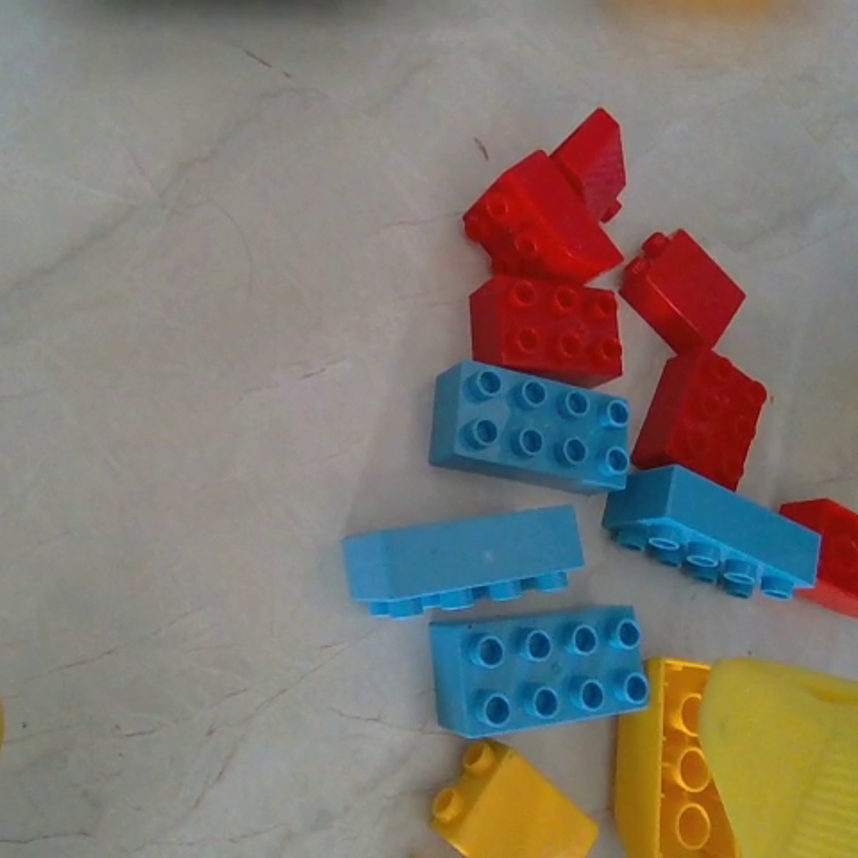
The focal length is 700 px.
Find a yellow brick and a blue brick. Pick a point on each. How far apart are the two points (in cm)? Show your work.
Yellow brick: pixel (503, 812), depth: about 19.9 cm
Blue brick: pixel (510, 674), depth: about 20.4 cm
Difference across the image: about 3.8 cm
Depth difference = 20.4 - 19.9 = 0.5 cm
Distance = sqrt(difference across the image^2 + depth difference^2) = sqrt(3.8^2 + 0.5^2) = 3.8 cm
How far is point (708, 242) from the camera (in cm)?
29.4
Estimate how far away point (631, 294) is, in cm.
26.8
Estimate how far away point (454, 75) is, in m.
0.27
